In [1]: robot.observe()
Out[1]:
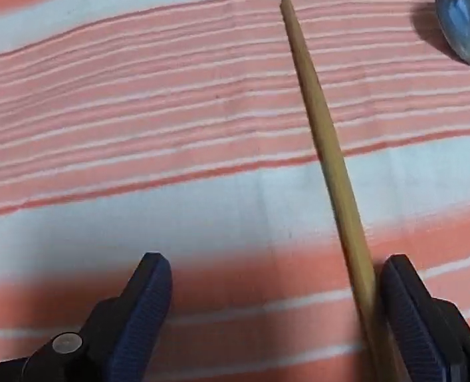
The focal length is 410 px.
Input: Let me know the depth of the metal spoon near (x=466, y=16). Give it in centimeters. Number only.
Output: 13.2
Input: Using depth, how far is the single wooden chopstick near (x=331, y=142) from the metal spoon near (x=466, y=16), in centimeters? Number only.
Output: 7.7
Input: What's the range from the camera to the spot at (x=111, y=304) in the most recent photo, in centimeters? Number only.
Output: 9.4
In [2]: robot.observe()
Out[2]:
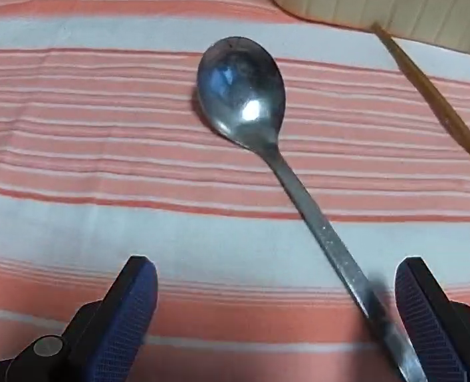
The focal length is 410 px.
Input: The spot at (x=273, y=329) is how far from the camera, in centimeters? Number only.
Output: 12.2
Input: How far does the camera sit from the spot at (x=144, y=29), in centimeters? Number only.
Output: 19.0
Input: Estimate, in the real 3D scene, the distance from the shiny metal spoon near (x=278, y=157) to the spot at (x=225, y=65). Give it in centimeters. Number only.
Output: 4.0
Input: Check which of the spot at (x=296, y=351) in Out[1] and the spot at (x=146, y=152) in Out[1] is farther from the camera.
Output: spot at (x=146, y=152) in Out[1]
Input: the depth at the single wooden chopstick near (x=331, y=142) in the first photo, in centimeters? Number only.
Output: 13.6
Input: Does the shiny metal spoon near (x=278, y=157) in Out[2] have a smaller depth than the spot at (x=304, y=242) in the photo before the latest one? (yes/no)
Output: No
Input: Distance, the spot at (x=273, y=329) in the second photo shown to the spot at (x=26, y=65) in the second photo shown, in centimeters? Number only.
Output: 16.2
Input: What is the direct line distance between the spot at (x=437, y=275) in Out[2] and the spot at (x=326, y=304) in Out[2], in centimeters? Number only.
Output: 4.3
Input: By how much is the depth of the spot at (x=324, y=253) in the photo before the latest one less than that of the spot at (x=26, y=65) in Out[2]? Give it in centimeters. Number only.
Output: 5.3
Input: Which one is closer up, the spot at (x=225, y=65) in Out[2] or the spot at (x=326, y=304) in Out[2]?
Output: spot at (x=326, y=304) in Out[2]
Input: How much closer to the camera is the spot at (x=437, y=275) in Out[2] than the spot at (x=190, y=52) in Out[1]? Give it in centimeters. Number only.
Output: 2.2
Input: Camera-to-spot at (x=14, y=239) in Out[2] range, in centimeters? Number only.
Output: 13.2
